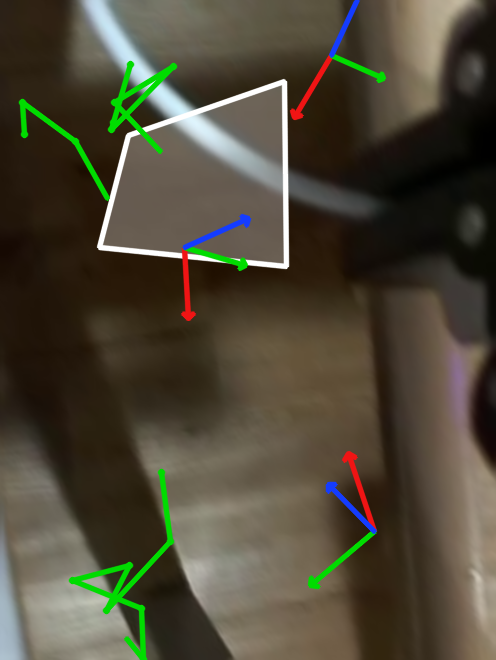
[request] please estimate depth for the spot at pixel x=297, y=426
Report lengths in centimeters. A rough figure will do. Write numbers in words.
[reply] One hundred nine centimetres
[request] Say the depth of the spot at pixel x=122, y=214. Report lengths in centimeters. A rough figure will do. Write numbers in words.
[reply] One hundred four centimetres
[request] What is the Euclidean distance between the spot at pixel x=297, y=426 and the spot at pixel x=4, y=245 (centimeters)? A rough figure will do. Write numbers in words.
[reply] Thirty-one centimetres
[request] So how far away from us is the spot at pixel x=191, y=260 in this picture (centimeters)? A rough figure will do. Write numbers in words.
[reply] One hundred six centimetres
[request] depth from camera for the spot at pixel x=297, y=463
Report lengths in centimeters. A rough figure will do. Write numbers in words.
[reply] One hundred ten centimetres
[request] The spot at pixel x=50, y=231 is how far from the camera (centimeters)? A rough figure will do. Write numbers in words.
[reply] One hundred two centimetres
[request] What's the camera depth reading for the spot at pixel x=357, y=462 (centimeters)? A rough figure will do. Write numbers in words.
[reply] One hundred eleven centimetres
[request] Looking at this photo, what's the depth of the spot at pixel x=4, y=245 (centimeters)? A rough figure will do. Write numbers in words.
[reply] One hundred two centimetres
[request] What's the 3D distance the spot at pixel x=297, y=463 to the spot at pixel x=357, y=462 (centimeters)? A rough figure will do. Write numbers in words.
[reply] Six centimetres
